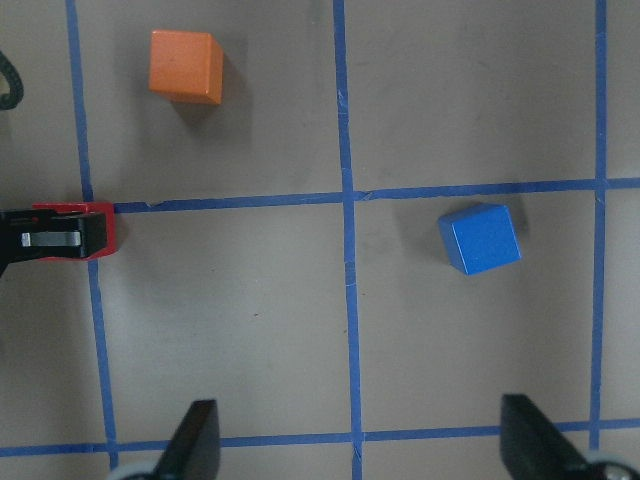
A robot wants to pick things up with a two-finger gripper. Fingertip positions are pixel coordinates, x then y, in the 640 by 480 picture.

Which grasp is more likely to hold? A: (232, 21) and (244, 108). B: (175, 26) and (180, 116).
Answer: B

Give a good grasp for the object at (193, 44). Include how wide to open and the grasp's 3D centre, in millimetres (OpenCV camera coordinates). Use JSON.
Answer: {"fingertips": [[147, 50], [233, 95]], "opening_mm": 83, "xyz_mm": [-115, -146, 406]}

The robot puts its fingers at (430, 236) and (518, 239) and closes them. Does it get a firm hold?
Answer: Yes

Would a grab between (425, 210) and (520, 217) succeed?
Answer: Yes

